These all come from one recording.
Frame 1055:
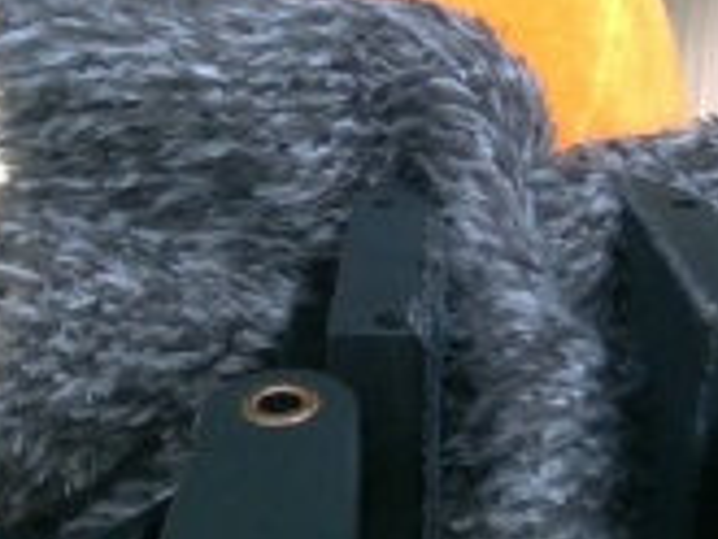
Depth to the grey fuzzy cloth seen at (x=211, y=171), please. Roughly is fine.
9 cm
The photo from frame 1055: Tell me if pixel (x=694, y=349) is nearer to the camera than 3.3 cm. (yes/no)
no
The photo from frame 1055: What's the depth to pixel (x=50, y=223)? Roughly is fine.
9 cm
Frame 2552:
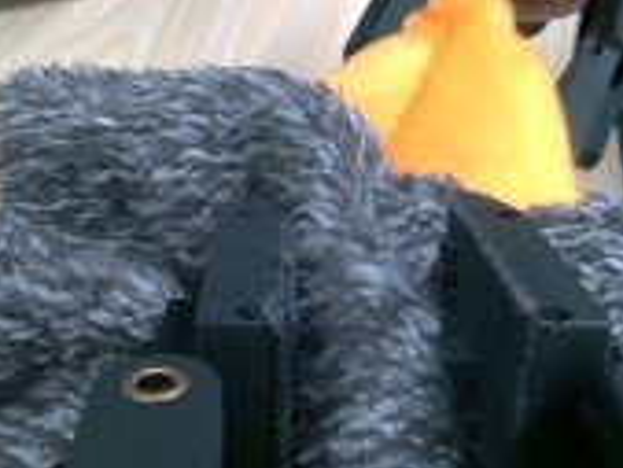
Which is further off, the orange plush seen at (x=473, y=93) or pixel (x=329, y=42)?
pixel (x=329, y=42)
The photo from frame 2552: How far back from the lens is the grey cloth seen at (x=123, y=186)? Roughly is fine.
10 cm
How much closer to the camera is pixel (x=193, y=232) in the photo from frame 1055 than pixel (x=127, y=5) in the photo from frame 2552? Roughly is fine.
29 cm
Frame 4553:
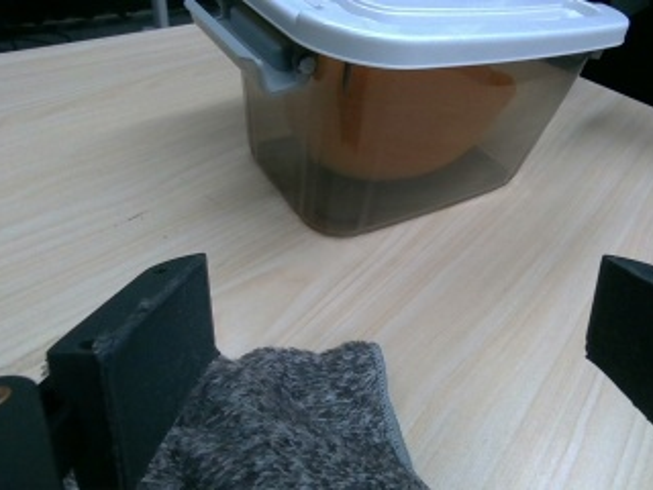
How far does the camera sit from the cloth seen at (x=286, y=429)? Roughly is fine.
15 cm
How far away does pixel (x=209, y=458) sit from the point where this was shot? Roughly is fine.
15 cm
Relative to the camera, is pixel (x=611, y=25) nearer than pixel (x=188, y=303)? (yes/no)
no
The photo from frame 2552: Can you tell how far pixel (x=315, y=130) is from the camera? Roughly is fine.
10 cm
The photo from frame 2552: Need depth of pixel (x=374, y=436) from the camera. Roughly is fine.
8 cm
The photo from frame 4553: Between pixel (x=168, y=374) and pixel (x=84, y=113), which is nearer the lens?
pixel (x=168, y=374)
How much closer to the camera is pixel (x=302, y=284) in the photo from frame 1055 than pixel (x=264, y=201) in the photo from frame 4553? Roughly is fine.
21 cm
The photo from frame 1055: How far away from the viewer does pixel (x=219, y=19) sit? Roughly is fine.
9 cm
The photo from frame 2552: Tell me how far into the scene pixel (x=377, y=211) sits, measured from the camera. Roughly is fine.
11 cm
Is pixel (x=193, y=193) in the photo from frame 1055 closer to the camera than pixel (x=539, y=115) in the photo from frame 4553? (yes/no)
yes
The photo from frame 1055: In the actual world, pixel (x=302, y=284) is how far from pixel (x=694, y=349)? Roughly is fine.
4 cm
